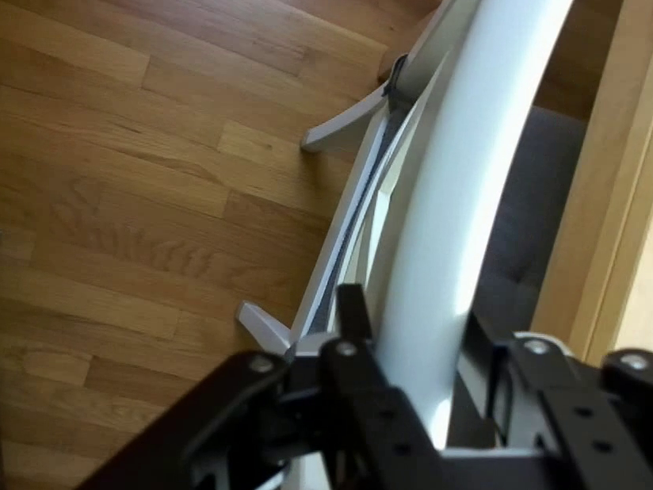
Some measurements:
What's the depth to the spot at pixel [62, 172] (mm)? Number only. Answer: 968
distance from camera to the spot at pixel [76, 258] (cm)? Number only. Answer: 97.9
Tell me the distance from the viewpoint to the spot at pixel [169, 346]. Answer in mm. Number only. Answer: 1026
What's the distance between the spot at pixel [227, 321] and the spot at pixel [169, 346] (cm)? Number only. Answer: 11.1
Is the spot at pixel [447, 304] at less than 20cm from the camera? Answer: Yes.
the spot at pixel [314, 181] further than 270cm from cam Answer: No.
